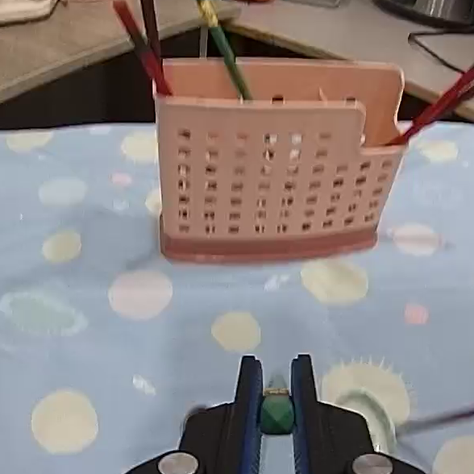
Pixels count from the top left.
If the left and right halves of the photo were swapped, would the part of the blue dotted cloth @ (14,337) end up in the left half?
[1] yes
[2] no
[2]
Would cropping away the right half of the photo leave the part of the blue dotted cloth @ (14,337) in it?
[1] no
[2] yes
[2]
